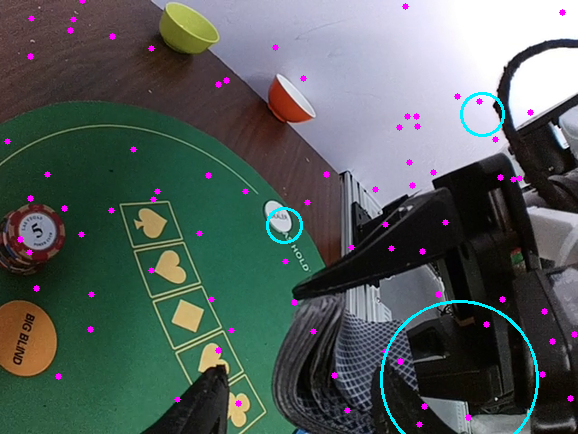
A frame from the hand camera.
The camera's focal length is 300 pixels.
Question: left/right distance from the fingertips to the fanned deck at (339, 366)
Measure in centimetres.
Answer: It comes to 1.2 cm right.

